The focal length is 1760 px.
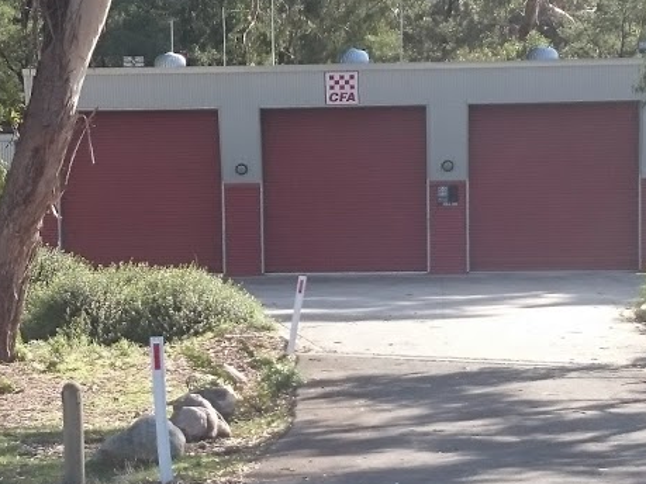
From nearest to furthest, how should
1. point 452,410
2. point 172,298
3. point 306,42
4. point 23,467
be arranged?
1. point 23,467
2. point 452,410
3. point 172,298
4. point 306,42

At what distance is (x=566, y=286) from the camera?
35.0m

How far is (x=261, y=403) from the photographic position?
57.5 feet

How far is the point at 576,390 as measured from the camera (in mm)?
17974

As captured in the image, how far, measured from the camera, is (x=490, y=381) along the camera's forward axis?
18.7 m

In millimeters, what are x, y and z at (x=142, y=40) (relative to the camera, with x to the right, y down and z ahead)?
(-4880, -5469, 47535)

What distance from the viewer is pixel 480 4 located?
164 ft

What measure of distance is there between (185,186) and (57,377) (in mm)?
19149

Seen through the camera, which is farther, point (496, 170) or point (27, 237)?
point (496, 170)

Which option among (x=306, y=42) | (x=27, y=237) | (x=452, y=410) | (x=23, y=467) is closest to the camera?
(x=23, y=467)

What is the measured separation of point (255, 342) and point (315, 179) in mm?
16431

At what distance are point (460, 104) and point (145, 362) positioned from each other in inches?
720

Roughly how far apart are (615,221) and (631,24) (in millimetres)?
11765

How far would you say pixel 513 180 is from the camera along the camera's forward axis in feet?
128

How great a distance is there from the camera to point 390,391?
1790 cm

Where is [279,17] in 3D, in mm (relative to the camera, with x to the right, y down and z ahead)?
(-1177, -6033, 47344)

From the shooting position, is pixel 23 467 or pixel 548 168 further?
pixel 548 168

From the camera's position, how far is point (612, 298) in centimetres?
3141

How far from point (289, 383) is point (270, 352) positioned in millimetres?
3431

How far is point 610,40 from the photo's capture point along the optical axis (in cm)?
5048

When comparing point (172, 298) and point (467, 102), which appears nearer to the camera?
point (172, 298)

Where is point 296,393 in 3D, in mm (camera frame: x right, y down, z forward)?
(-273, 1545, 17912)

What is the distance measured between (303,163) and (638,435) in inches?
966
